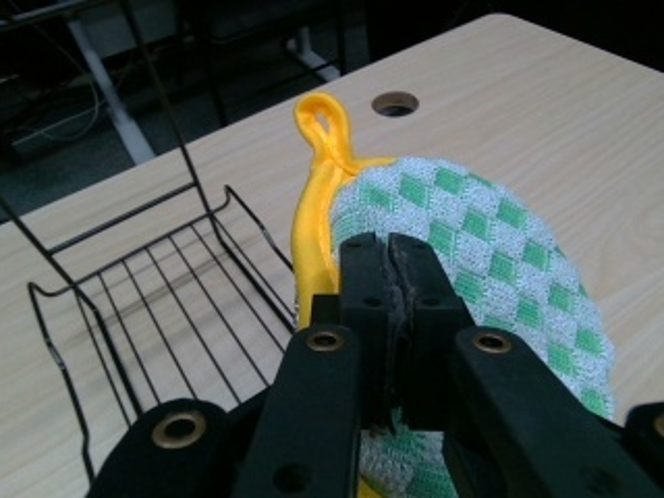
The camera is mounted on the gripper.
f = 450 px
Need the camera-distance difference: the point at (287, 75) minus the checked cloth @ (484, 258). Answer in a sentence.
How much farther the point at (287, 75) is than the checked cloth @ (484, 258) from the camera: 64.2 inches.
So how far away from us is the point at (119, 368) in this picture? Answer in a sentence.
The camera sees the point at (119, 368) at a depth of 11.9 inches.
Which sits in front relative to the camera, the point at (472, 162) or the point at (32, 92)? Answer in a sentence.
Measured from the camera, the closer of the point at (472, 162) and the point at (32, 92) is the point at (472, 162).
For this image, is the camera closer to the point at (40, 135) or not, when compared with the point at (559, 198)? Yes or no?
no
Q: distance between the checked cloth @ (484, 258) and the point at (559, 198)? Answer in a sentence.
The checked cloth @ (484, 258) and the point at (559, 198) sit about 10.6 inches from each other.
